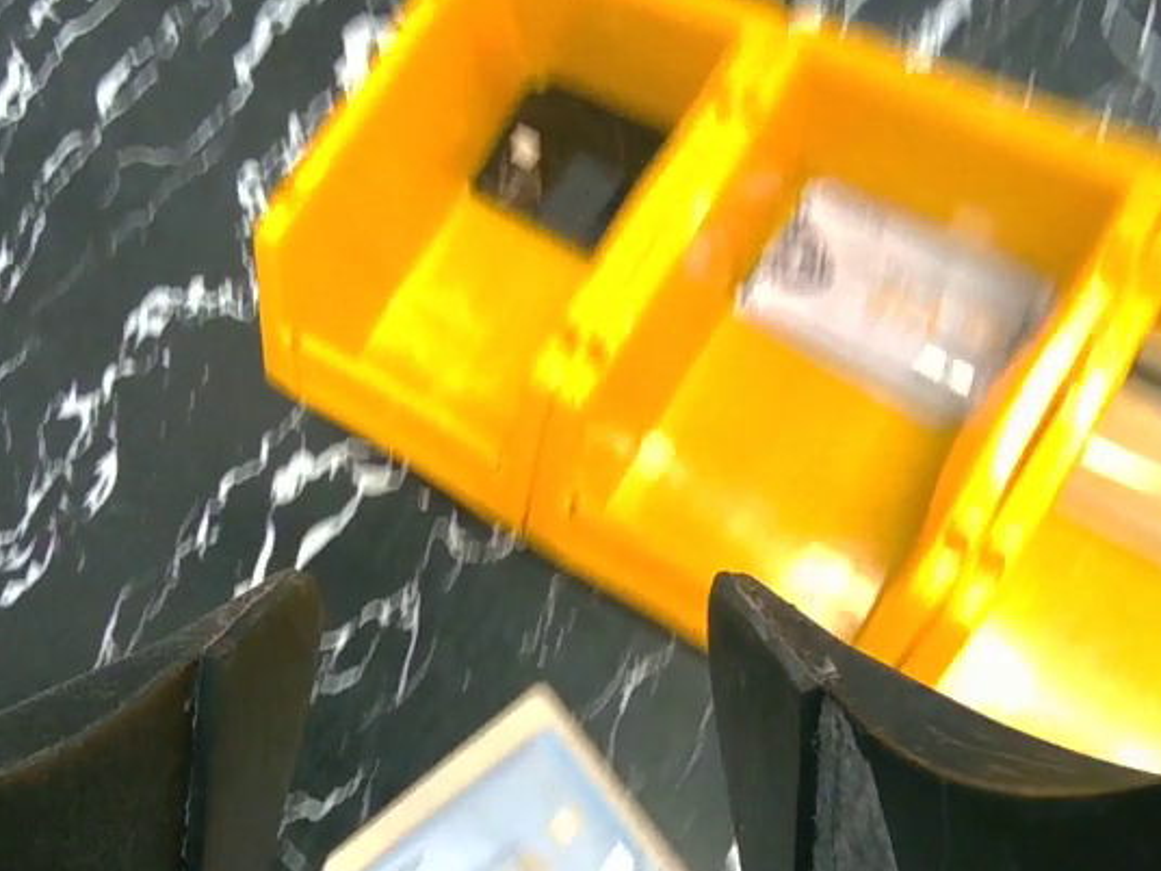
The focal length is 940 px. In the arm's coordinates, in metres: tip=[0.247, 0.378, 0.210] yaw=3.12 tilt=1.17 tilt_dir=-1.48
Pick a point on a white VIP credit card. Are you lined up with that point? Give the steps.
White VIP credit card: pixel (882, 293)
Going straight down, the gripper lands at: (663, 677)
Error right in the image ≈ 0.084 m
Error up in the image ≈ 0.130 m
Image right, in the arm's axes = (cos(yaw), sin(yaw)) = (cos(3.12), sin(3.12)) = (-1.000, 0.022)
Image up, in the arm's axes = (-sin(yaw), cos(yaw)) = (-0.022, -1.000)
Move = error right * image right + error up * image up = 0.084 * (-1.000, 0.022) + 0.130 * (-0.022, -1.000) = (-0.087, -0.128) m
Target = tip + move = (0.247, 0.378) + (-0.087, -0.128) = (0.160, 0.250) m
Distance to move = sqrt((-0.087)^2 + (-0.128)^2) = 0.155 m
Lined up (within 0.02 m)? 0.155 >= 0.02, so no
